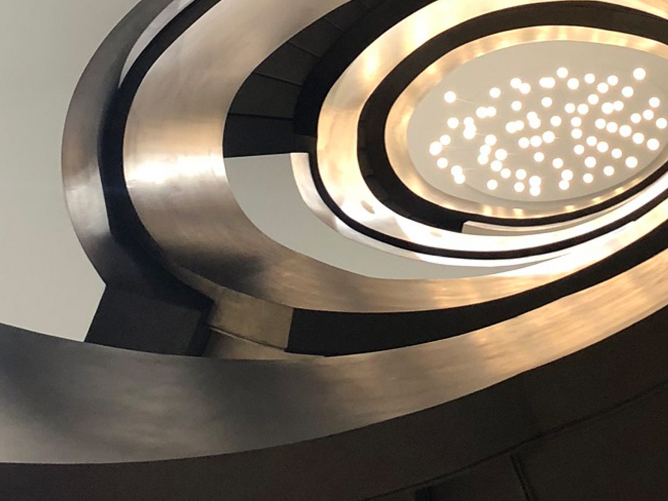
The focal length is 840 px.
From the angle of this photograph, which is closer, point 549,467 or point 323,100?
point 549,467

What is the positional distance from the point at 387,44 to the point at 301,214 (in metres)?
1.70

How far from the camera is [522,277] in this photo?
193 inches

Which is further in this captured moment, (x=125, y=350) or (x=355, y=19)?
(x=355, y=19)

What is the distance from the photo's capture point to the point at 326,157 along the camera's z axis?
7.67m

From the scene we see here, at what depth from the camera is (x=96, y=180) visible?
4701 mm

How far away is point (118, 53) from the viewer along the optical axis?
14.9 feet

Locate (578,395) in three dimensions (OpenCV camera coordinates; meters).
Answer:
(0.72, 0.42, 2.54)

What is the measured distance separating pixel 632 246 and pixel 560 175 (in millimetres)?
5432

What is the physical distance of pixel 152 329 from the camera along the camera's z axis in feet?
15.1

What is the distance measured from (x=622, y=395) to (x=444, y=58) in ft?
19.0

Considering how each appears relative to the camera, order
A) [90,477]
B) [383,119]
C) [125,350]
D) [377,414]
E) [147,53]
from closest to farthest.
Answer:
1. [90,477]
2. [377,414]
3. [125,350]
4. [147,53]
5. [383,119]

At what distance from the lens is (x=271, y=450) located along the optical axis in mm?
2412

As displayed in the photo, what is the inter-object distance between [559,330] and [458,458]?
866 mm

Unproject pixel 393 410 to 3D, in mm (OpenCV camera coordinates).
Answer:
(181, 495, 2652)

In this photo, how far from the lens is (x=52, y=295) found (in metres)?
4.49

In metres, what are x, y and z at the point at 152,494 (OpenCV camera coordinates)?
(-0.49, 0.65, 2.28)

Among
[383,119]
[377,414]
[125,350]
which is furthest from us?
[383,119]

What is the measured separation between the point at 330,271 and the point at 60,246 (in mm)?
2032

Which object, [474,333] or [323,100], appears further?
[323,100]

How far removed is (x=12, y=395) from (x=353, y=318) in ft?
7.93

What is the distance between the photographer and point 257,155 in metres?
6.95

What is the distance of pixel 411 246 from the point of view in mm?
8665
